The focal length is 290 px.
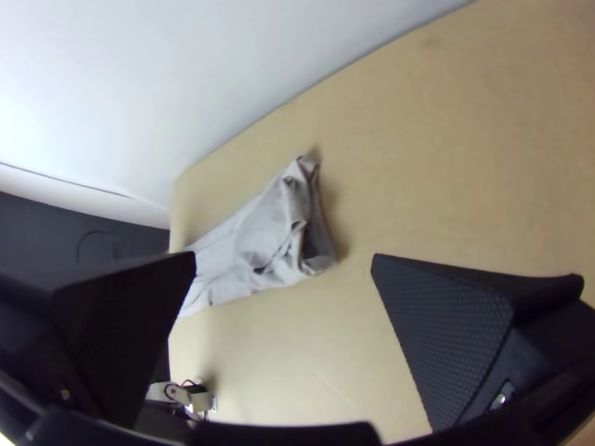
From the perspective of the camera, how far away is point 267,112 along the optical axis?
615mm

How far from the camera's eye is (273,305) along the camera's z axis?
0.494 meters

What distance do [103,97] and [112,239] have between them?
141.7 cm

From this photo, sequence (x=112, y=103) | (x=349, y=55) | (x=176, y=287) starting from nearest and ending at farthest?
1. (x=176, y=287)
2. (x=349, y=55)
3. (x=112, y=103)

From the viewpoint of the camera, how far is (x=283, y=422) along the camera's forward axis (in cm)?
42.9

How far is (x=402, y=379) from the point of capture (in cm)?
30.5

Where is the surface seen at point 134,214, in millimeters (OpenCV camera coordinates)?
(-942, -28, 1454)

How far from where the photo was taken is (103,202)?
1.234m

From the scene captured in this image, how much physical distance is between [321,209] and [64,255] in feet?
5.937

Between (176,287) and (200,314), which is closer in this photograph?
(176,287)

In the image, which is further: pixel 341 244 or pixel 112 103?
pixel 112 103

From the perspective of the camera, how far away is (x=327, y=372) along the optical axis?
0.388 m

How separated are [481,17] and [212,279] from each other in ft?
2.431

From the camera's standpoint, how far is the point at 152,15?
12.26 inches

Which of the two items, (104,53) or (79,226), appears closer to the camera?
(104,53)

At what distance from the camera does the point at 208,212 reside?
0.715m

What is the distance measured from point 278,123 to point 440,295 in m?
0.539

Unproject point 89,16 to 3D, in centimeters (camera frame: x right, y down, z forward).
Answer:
(-33.7, -32.3, 27.0)

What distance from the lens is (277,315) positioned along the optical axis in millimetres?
482

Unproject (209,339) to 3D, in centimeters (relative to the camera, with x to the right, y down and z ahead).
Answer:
(-21.0, 29.1, 63.5)

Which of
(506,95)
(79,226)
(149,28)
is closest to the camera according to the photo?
(506,95)

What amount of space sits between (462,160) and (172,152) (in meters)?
0.763
